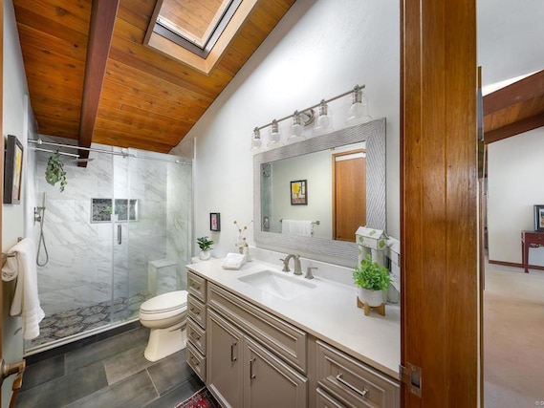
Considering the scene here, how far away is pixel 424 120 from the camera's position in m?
0.53

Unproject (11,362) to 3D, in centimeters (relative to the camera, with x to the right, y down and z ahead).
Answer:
(-164, 100, 131)

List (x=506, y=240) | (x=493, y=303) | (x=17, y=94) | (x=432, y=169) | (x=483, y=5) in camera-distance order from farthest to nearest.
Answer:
(x=506, y=240)
(x=493, y=303)
(x=17, y=94)
(x=483, y=5)
(x=432, y=169)

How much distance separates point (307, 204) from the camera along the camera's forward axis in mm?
1649

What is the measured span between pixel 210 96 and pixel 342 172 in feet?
6.09

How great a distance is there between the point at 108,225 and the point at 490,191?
5.36 m

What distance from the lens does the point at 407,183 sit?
0.56 metres

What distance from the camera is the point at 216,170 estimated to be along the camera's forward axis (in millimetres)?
2485

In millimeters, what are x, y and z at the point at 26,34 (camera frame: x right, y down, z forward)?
(-1661, -1142, 1402)

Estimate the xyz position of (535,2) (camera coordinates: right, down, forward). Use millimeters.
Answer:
(1156, -887, 975)

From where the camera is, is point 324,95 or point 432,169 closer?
point 432,169

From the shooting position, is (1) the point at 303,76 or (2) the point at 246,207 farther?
(2) the point at 246,207

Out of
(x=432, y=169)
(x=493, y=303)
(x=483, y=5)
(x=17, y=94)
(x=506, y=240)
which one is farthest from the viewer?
(x=506, y=240)

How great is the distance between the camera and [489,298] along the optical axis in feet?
7.69

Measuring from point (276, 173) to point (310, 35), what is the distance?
1.06 metres

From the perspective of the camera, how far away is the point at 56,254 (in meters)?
2.36

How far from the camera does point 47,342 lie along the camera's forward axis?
1953mm

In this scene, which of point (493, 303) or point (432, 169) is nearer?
point (432, 169)

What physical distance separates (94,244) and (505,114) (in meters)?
4.71

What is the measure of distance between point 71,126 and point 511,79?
11.9 feet

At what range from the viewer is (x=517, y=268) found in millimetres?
3499

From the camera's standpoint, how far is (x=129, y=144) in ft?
9.21

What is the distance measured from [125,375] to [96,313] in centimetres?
113
